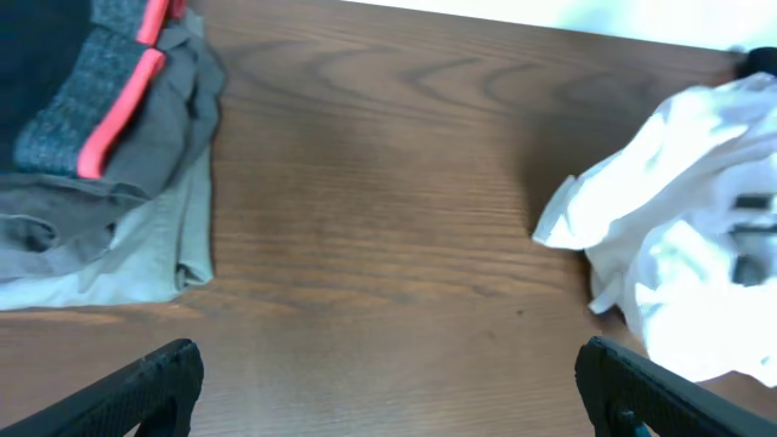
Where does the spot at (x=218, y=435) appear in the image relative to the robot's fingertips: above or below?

Below

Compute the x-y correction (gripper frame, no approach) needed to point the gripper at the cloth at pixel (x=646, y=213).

Right: 20.9 cm, down: 6.5 cm

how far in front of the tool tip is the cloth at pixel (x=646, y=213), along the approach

Roughly 22.0 cm

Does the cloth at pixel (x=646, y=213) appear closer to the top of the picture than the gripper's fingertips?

Yes

